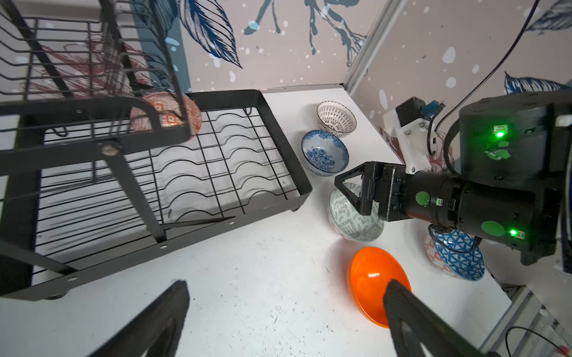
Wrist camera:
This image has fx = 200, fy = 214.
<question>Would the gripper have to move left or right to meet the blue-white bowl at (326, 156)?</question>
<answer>right</answer>
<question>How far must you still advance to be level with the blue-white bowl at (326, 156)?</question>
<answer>approximately 41.4 centimeters</answer>
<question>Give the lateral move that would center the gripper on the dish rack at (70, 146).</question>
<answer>left 12.7 centimeters</answer>
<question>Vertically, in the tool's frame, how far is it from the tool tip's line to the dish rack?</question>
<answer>up 4.8 centimeters</answer>
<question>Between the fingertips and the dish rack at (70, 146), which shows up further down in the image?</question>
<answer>the fingertips</answer>
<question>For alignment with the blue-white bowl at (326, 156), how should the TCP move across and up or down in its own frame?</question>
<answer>right 11.2 centimeters, down 10.5 centimeters</answer>
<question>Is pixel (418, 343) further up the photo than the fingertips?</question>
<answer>no</answer>
